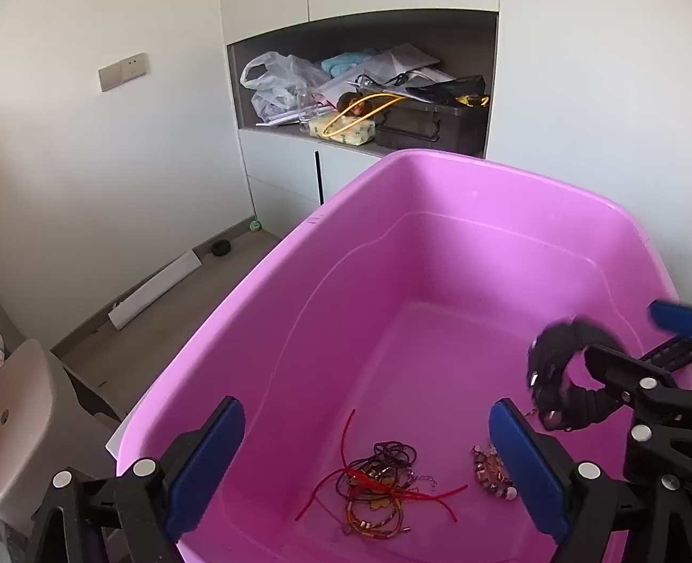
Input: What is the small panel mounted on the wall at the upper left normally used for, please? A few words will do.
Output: Plugging in electrical devices
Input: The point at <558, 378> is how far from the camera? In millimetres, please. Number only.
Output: 135
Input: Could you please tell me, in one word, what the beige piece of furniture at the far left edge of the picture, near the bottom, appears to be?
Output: Stool
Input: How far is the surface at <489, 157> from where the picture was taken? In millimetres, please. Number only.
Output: 550
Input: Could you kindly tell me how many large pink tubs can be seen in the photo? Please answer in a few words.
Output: Just one tub
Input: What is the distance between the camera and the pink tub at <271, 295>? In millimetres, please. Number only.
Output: 170
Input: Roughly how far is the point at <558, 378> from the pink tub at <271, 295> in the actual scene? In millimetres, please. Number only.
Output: 156
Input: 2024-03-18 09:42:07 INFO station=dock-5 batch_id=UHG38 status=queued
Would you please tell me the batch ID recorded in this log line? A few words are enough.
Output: UHG38
